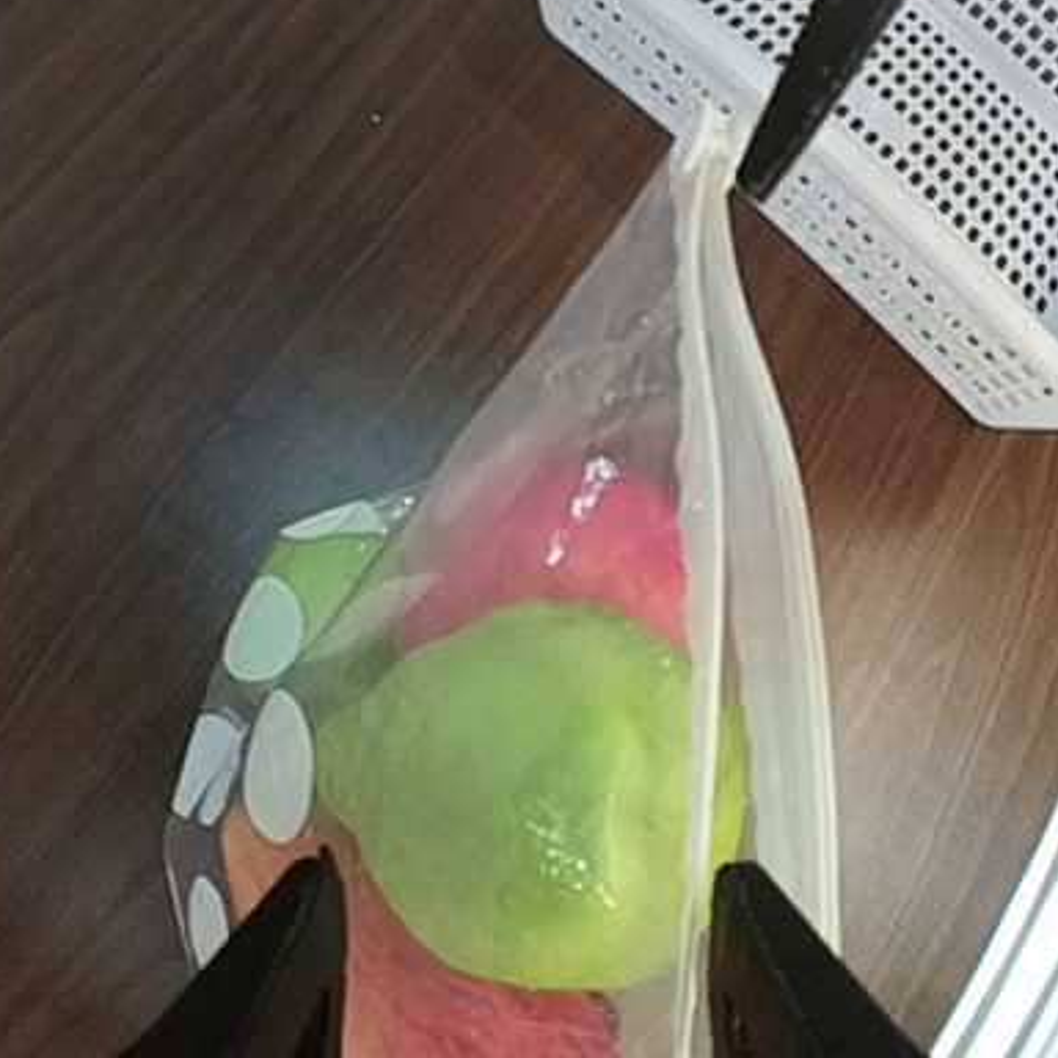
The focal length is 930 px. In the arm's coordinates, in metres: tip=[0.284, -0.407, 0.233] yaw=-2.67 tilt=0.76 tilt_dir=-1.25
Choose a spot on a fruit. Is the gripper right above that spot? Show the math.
Fruit: pixel (508, 775)
Where the gripper would land: (492, 860)
Offset right in the image ≈ 0.002 m
Offset up in the image ≈ 0.013 m
Image right, in the arm's axes = (cos(yaw), sin(yaw)) = (cos(-2.67), sin(-2.67)) = (-0.891, -0.454)
Image up, in the arm's axes = (-sin(yaw), cos(yaw)) = (0.454, -0.891)
Move = offset right * image right + offset up * image up = 0.002 * (-0.891, -0.454) + 0.013 * (0.454, -0.891) = (0.004, -0.012) m
Target = tip + move = (0.284, -0.407) + (0.004, -0.012) = (0.288, -0.419) m
Distance to move = sqrt(0.004^2 + (-0.012)^2) = 0.013 m
Lined up (within 0.02 m)? 0.013 < 0.02, so yes
